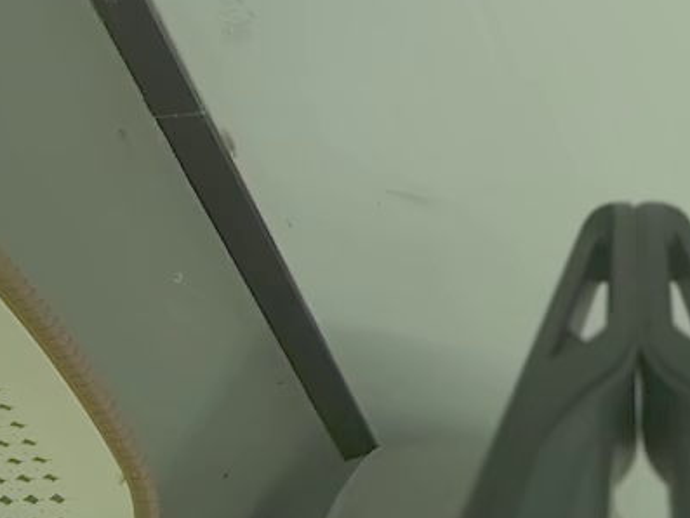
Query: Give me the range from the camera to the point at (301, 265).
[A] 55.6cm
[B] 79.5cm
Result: [B]
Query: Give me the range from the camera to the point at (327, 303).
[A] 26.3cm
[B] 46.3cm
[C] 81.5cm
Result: [C]
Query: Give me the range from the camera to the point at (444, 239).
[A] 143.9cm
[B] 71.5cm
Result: [B]
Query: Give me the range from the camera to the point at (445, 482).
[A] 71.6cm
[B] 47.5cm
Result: [A]
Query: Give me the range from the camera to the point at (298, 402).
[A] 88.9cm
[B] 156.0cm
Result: [A]
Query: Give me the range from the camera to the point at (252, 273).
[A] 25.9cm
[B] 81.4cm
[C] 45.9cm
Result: [B]
